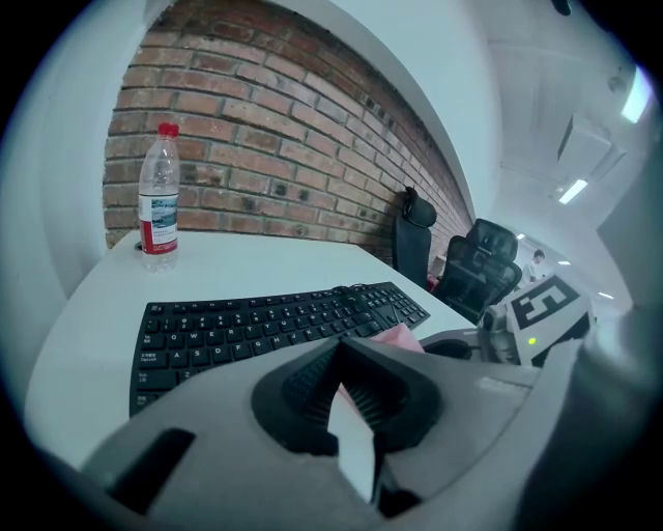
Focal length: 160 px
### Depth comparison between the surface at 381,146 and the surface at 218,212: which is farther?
The surface at 381,146.

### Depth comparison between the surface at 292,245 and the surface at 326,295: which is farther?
The surface at 292,245.

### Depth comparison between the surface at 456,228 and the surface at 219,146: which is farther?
The surface at 456,228.

